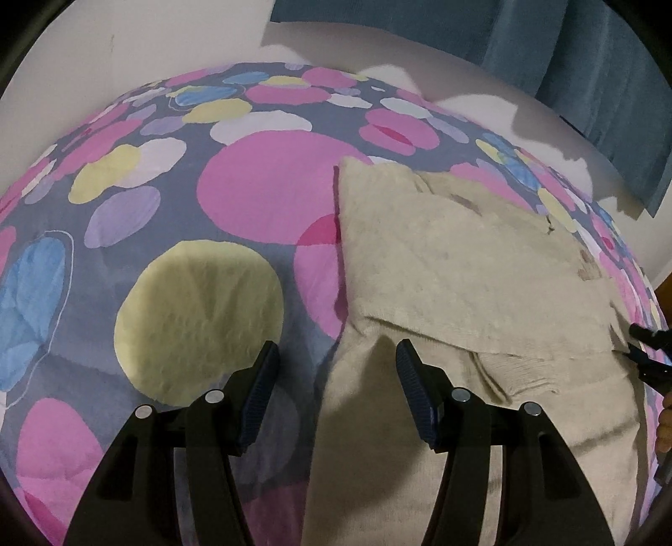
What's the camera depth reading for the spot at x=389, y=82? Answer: About 0.495 m
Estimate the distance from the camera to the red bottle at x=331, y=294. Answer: No red bottle in view
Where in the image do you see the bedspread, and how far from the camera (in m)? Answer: x=189, y=252, 0.137 m
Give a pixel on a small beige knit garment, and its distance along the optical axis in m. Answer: x=462, y=269, 0.161 m
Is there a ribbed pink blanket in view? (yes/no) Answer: No
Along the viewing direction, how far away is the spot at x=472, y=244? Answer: About 0.181 m
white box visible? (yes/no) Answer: No
